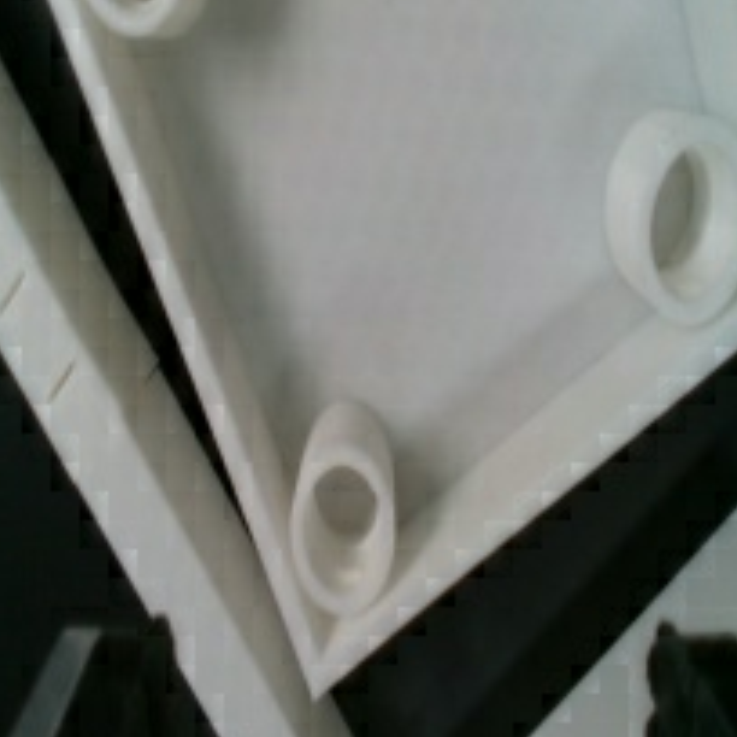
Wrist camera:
The plate at [399, 225] is how far from the camera, in cm? Answer: ~18.6 centimetres
Checking: how far is the plate at [399, 225] from the point at [34, 171], in cm? Answer: ~11.5 centimetres
depth check: the point at [34, 171] vs the point at [428, 644], which is farther Answer: The point at [428, 644]
Tell me the distance from the viewpoint to the point at [677, 23]. Report lengths in cm. Answer: ~17.1 centimetres
How far away does the point at [272, 518] sit from the point where this was shot, in cm? Answer: ~17.7 centimetres
I'd like the distance from the camera to the point at [605, 702]. Report lengths in cm. Answer: ~20.0 centimetres
Is the camera more than 40 centimetres away from the point at [673, 424]? Answer: No
